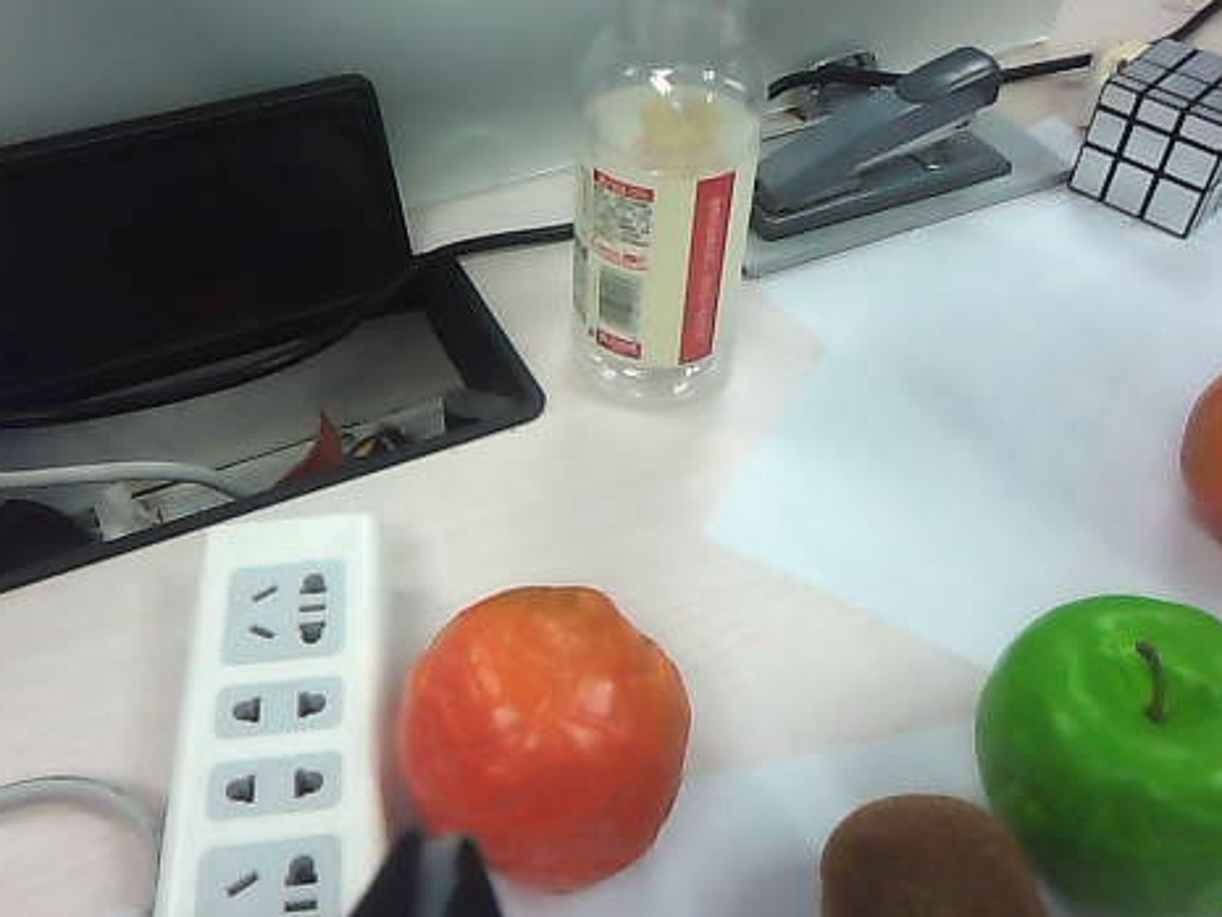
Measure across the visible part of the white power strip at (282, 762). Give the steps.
Real span: about 5.5 cm
Edges: (175, 751), (379, 773)
Span in pixels = sqrt((379 - 175)^2 + (773 - 751)^2) = 205 px
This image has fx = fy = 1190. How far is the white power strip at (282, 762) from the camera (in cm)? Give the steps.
Distance from the camera = focal length * real span / span in pixels = 1190 * 5.5 / 205 = 31.9 cm
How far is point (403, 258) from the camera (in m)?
0.517
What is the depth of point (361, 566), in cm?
36.2
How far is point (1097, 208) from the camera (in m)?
0.554
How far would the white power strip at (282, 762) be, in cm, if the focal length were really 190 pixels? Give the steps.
Distance from the camera = focal length * real span / span in pixels = 190 * 5.5 / 205 = 5.1 cm
